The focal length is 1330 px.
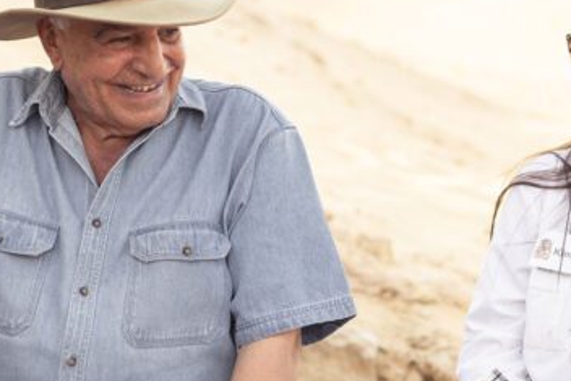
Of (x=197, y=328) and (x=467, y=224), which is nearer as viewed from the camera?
(x=197, y=328)

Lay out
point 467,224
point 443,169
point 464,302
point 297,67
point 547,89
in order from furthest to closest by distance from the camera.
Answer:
point 547,89 > point 297,67 > point 443,169 > point 467,224 > point 464,302

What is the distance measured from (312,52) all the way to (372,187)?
5880 millimetres

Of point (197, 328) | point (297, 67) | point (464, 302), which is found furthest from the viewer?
point (297, 67)

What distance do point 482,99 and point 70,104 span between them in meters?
17.0

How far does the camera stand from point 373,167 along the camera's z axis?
12.2m

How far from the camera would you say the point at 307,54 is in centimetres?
1662

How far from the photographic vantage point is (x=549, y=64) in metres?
25.1

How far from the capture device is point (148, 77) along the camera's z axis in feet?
10.6

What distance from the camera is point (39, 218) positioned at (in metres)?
3.19

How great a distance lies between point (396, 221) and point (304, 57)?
6948 millimetres

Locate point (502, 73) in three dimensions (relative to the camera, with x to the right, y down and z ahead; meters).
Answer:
(3.92, -2.12, 23.96)

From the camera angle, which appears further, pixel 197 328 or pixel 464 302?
pixel 464 302

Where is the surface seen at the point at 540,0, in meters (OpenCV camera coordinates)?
(5.61, -4.17, 29.03)

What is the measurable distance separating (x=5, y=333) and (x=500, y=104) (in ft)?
57.5

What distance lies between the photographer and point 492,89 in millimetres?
21782

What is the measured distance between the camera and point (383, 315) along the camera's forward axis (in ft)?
21.0

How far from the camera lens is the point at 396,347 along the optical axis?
6097 millimetres

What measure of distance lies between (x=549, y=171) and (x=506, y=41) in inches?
960

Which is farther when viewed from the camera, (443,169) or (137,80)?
(443,169)

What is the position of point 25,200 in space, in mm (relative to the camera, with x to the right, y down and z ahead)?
(-627, 24, 3212)

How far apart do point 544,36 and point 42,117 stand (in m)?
24.7

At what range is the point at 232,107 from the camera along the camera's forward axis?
3.33 m
